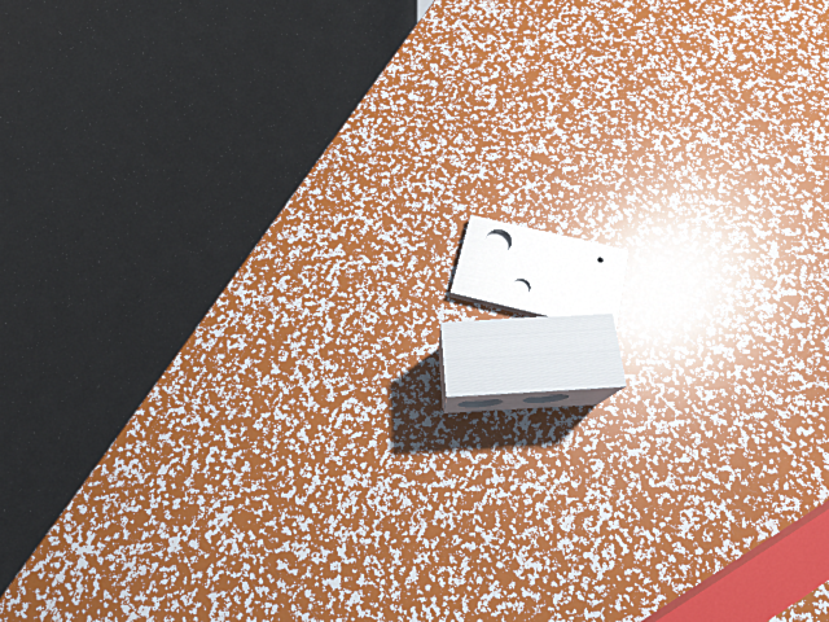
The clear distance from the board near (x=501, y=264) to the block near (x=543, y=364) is 0.3in.
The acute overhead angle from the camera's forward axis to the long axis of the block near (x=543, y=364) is 89 degrees.
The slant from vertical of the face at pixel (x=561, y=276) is 90 degrees.
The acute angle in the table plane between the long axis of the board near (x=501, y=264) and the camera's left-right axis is 15 degrees.
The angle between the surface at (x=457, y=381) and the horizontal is 0 degrees.
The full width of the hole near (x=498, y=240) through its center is 0.9in.
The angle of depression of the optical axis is 70 degrees.
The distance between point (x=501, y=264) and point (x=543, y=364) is 4.4in.
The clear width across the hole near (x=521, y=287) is 0.6in.
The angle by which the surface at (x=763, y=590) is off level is 0 degrees.
